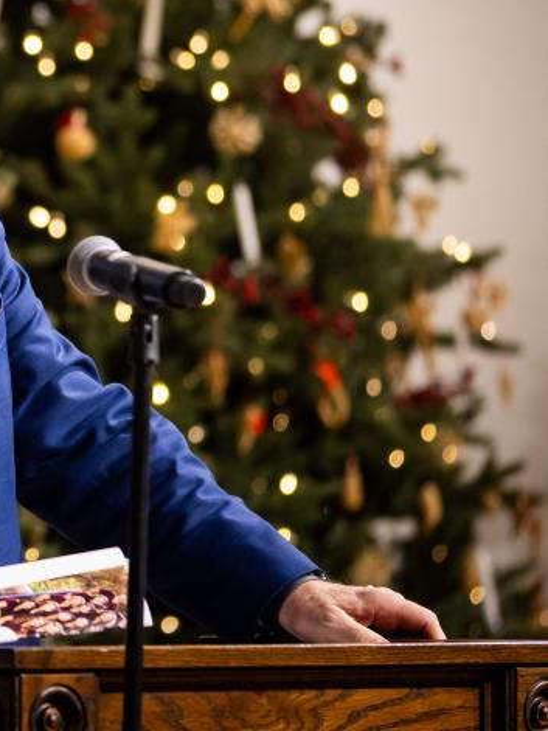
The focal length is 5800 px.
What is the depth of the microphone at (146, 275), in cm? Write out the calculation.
Edges: (67, 261), (210, 290)
Actual size across the view ~ 10.4 cm
Size in pixels = sqrt((210 - 67)**2 + (290 - 261)**2) = 146 px
Depth = focal length * actual size / size in pixels = 5800 * 10.4 / 146 = 413.2 cm
